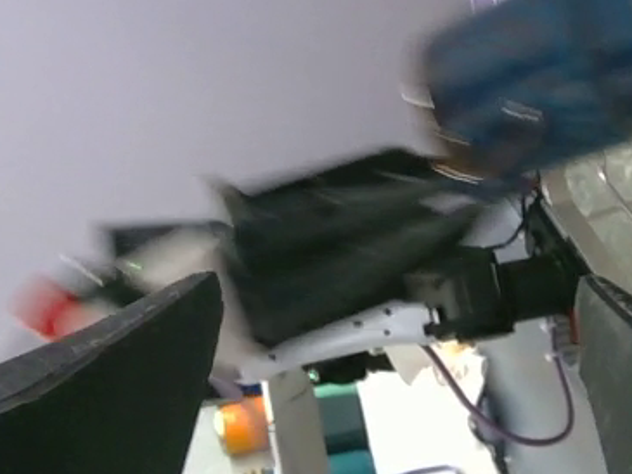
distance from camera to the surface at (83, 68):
78.0 cm
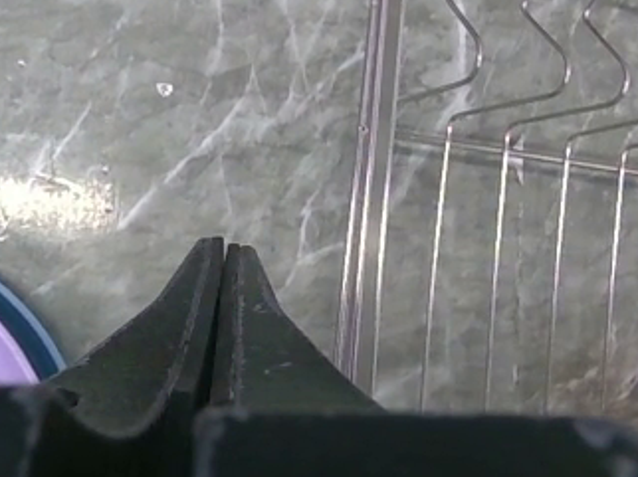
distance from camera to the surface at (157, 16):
34.8 cm
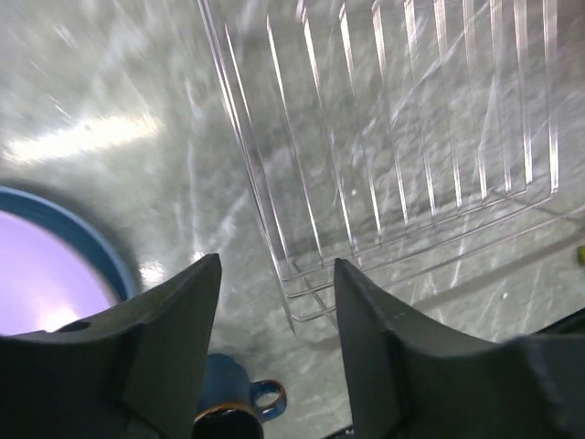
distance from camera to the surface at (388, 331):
7.5 cm
